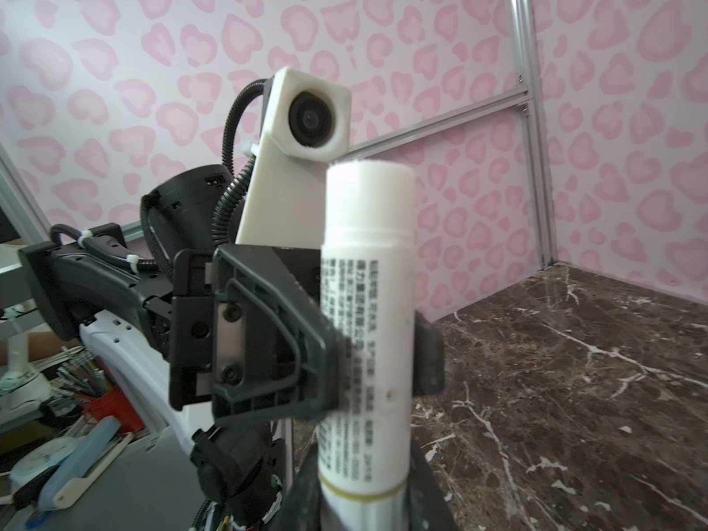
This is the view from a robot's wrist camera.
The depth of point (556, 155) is 68.7 cm.
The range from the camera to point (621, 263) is 61.7 cm.
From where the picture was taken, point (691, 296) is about 50.8 cm away.
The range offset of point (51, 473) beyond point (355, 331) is 49.7 cm.
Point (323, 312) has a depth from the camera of 7.3 cm.
